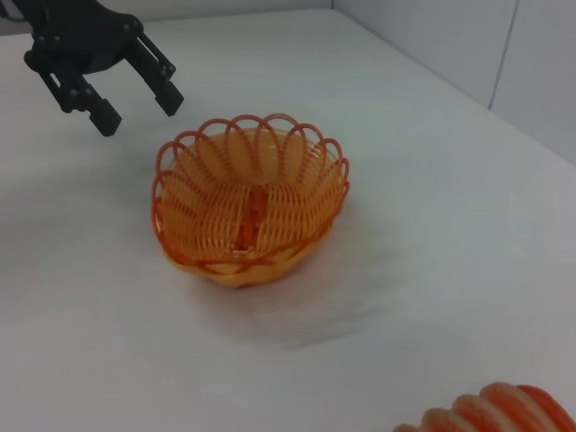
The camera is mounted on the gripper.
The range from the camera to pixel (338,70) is 68.5 centimetres.
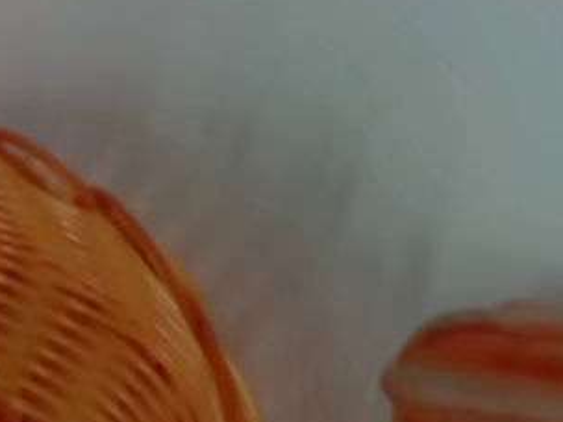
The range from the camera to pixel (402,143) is 27.0 centimetres.
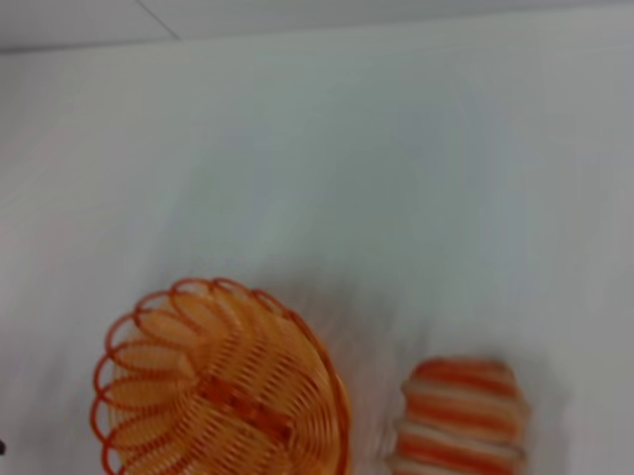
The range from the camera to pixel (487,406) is 27.9 centimetres.
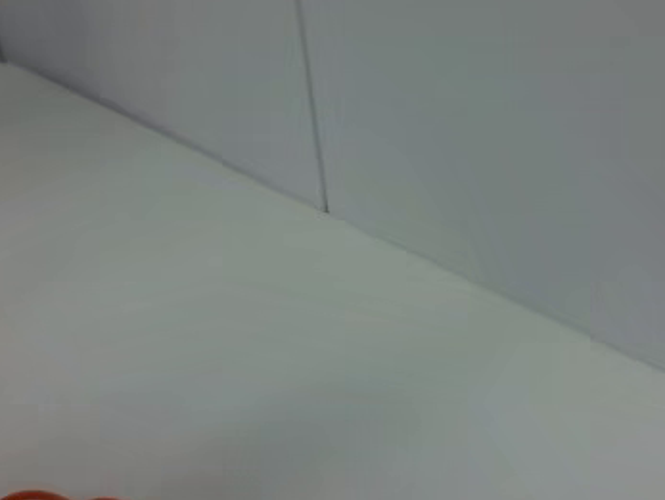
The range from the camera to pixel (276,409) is 49.2 centimetres.
